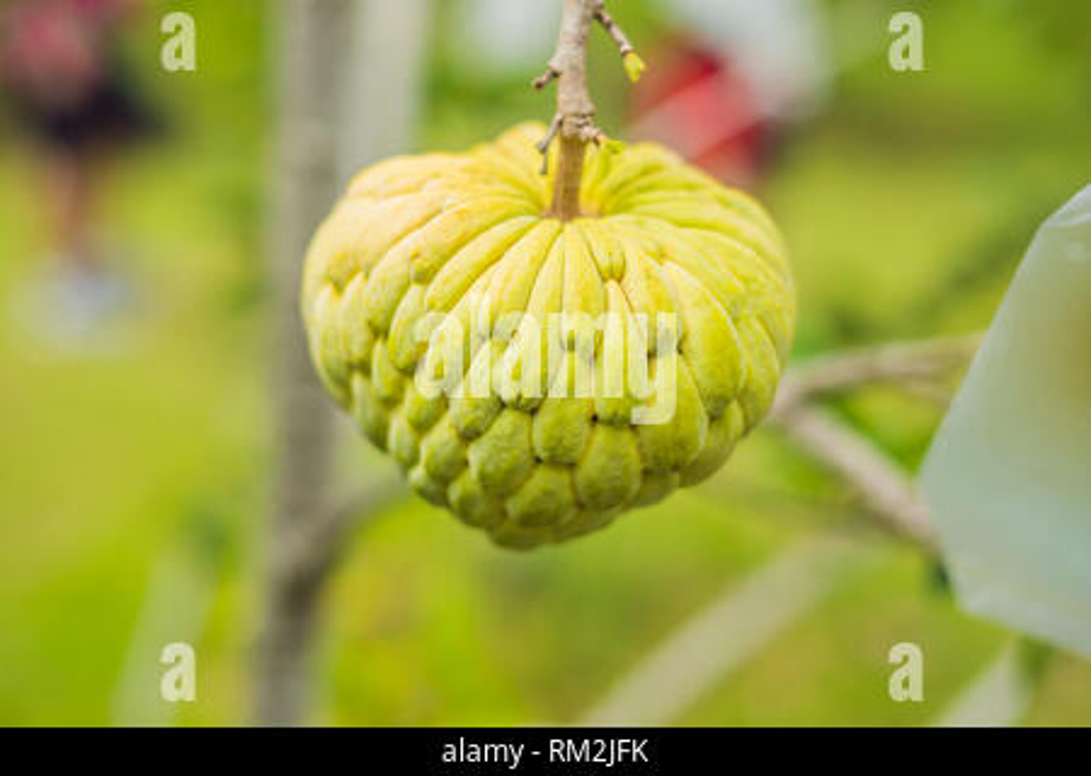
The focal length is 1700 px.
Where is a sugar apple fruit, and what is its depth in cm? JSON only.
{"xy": [546, 328], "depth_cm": 31.9}
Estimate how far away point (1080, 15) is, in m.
0.396
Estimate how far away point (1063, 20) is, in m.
0.397
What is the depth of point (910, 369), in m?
0.389
